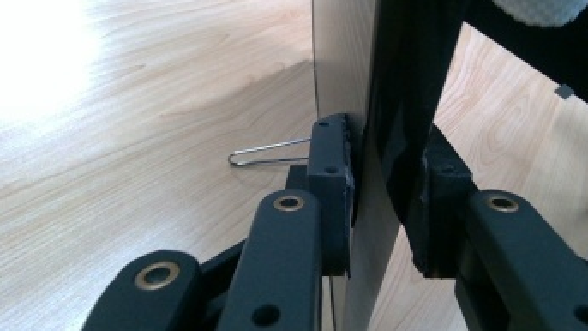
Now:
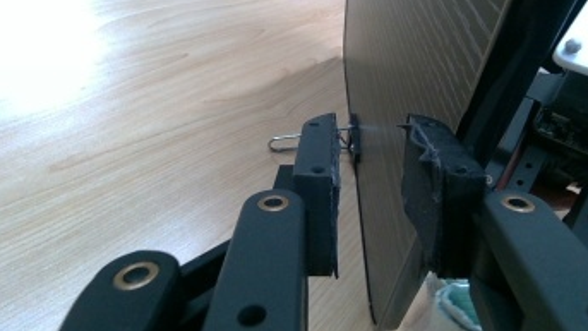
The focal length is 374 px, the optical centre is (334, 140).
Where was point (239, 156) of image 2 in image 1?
[196, 174]
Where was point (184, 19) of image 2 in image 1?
[142, 27]
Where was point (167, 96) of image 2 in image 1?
[119, 112]
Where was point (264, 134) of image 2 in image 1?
[225, 148]
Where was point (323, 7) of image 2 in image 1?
[293, 7]
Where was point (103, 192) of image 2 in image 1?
[43, 223]
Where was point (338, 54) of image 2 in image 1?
[308, 56]
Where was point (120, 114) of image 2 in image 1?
[67, 134]
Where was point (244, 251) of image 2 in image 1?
on the gripper
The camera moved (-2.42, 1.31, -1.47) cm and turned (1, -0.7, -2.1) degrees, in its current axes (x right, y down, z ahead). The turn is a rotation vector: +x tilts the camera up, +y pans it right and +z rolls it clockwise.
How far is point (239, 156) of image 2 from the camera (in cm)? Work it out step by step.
In image 1: (196, 174)
Lens distortion: small
Corrected for the turn = (196, 174) rotated by (-1, 0.7, 2.1) degrees = (200, 175)
Shift in x = 200 − 239 = -39 px
Pixels from centre = 200 − 334 = -134 px
Depth = (focal length × move right − pixels from centre × move ahead) / shift = (374 × (-2.42) − (-134) × (-1.47)) / (-39) = (-905.08 − 196.98) / (-39) = -1102.06 / (-39) = 28.3 cm
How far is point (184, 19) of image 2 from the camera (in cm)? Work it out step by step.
In image 1: (142, 27)
Lens distortion: small
Corrected for the turn = (142, 27) rotated by (-1, 0.7, 2.1) degrees = (153, 28)
Shift in x = 153 − 184 = -31 px
Pixels from centre = 153 − 334 = -181 px
Depth = (focal length × move right − pixels from centre × move ahead) / shift = (374 × (-2.42) − (-181) × (-1.47)) / (-31) = (-905.08 − 266.07) / (-31) = -1171.15 / (-31) = 37.8 cm
